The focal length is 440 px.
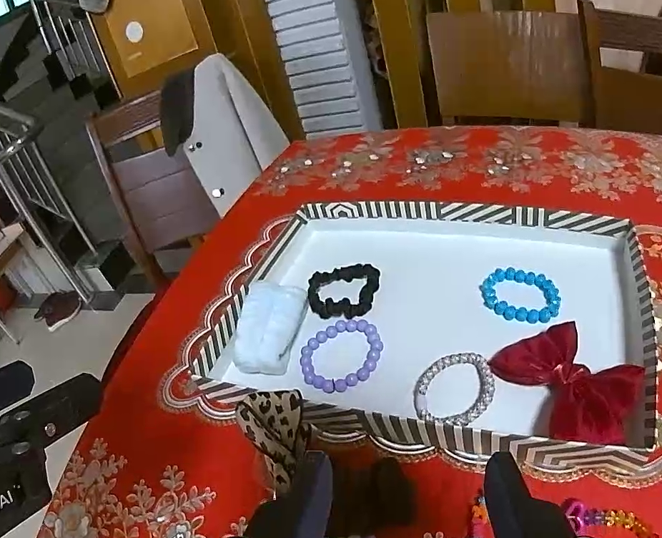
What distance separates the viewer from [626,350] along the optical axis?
0.863 feet

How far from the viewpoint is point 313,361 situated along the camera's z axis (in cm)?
34.1

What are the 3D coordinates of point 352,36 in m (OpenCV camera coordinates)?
(0.034, -0.635, 1.083)

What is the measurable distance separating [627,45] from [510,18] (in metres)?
0.258

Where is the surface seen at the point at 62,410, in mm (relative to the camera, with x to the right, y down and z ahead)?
(-105, 47, 140)

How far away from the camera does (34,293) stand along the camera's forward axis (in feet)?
8.158

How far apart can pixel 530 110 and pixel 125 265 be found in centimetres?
202.1

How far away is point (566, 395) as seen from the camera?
0.233 m

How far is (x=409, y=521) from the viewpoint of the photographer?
0.224m

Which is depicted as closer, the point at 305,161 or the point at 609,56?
the point at 305,161

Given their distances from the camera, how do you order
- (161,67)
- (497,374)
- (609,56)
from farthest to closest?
1. (161,67)
2. (609,56)
3. (497,374)

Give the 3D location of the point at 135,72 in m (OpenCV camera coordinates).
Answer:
(-0.587, -0.596, 1.125)

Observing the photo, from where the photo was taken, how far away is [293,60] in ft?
3.612

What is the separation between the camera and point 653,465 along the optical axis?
0.649 ft

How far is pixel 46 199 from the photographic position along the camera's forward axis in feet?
6.361

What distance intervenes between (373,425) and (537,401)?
0.364 feet

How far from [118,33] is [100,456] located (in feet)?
3.907

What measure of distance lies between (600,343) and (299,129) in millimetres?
1100

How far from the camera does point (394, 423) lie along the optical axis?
24.8cm

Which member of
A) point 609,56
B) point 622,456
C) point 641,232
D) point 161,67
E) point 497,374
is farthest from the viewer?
point 161,67

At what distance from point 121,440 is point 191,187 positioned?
29.62 inches

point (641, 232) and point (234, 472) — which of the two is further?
point (641, 232)
